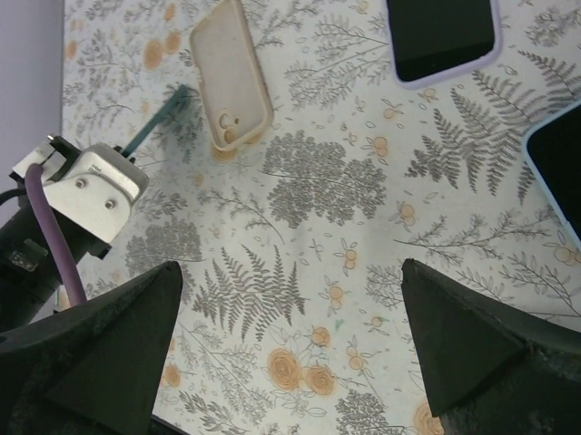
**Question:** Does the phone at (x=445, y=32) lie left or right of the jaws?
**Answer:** Right.

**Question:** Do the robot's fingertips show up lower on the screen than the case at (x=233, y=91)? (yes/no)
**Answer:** Yes.

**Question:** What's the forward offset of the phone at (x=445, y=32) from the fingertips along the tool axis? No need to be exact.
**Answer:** 20 centimeters.

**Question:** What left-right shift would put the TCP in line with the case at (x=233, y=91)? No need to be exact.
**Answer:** 6 centimeters to the left.

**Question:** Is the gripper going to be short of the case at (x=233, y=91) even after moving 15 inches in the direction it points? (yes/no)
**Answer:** No.

